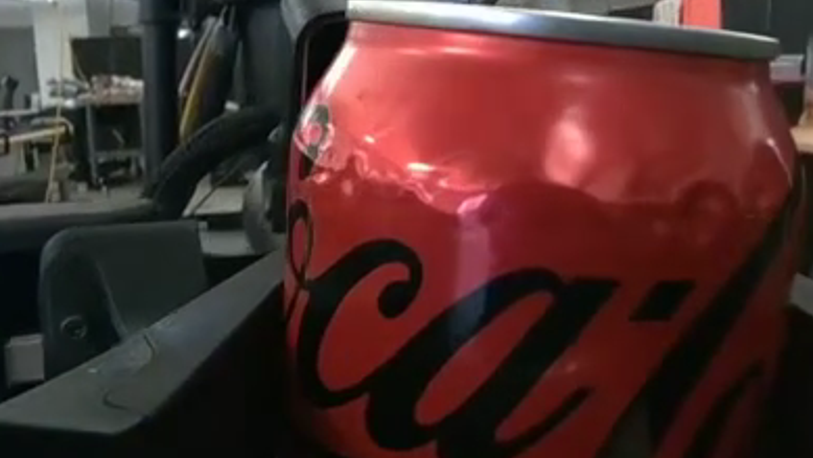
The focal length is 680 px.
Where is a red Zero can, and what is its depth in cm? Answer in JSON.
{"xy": [544, 187], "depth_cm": 6.5}
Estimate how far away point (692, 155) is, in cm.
6.7
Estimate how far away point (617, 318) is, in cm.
6.7
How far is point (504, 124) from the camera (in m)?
0.067
